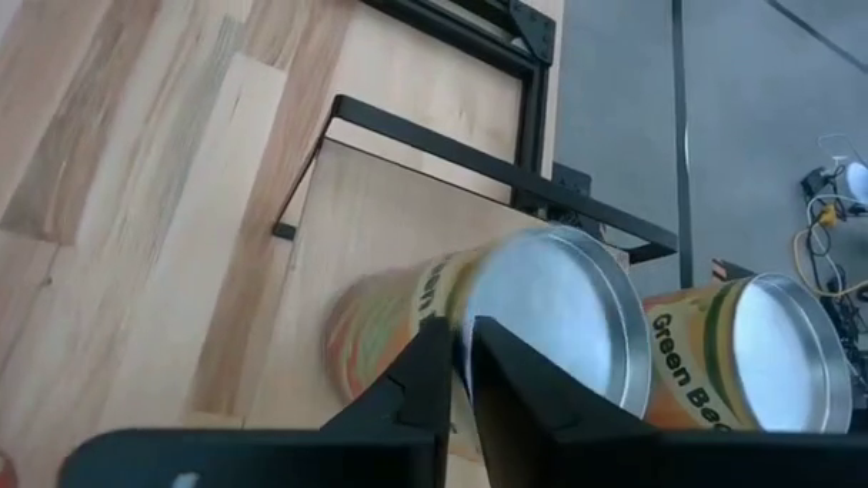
To place a caption next to the can at (748, 357) inside the gap between the can at (748, 357) and the gripper, should it sit to the left or right of the can at (748, 357)? Answer in JSON.
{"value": "left"}
To push the orange-to-yellow label at (698, 394) off the farther of the photo's left and right edges, which side of it do I poke, left or right? Answer in JSON.
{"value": "right"}
If the wrist camera were remounted upside down, on which side of the gripper would the orange-to-yellow label at (698, 394) show up in its photos, left or right? Answer in JSON.
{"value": "left"}
